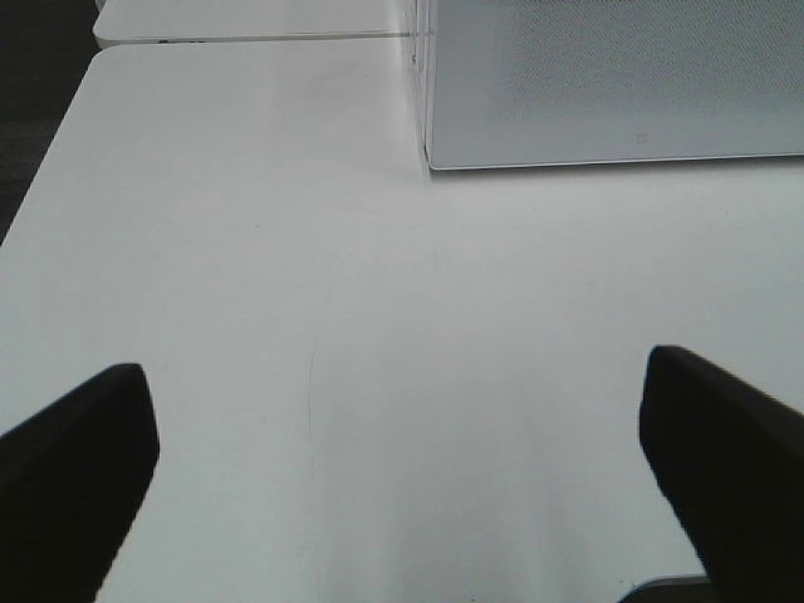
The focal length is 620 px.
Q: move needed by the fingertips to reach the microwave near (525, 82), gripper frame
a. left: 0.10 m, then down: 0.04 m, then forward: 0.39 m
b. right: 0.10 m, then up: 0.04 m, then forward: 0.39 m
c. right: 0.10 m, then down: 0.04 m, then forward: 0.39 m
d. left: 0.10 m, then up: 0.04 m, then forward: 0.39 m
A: b. right: 0.10 m, then up: 0.04 m, then forward: 0.39 m
